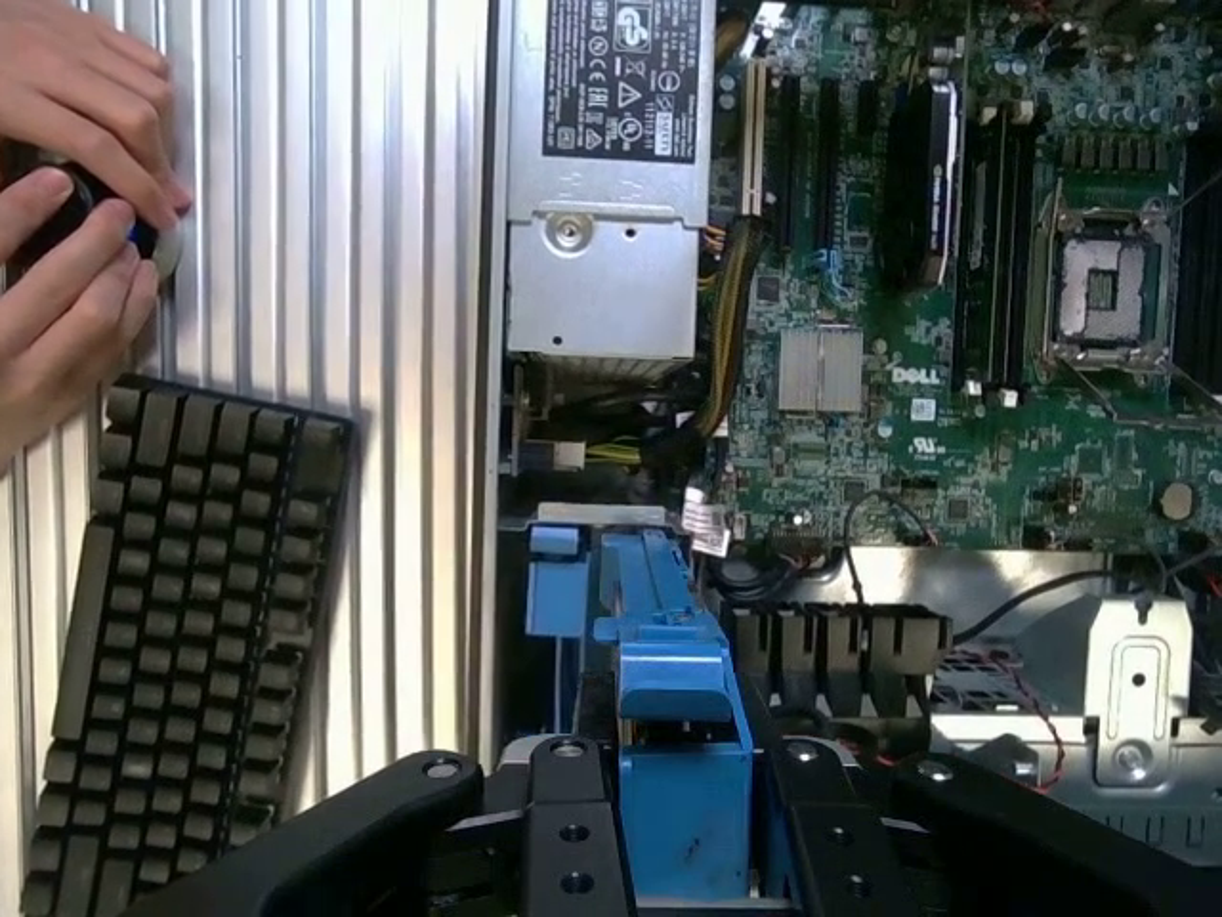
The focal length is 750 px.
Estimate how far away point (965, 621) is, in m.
0.426
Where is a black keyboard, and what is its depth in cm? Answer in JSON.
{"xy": [218, 491], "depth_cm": 38.6}
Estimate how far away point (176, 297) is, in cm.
41.0
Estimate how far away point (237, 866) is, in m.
0.082
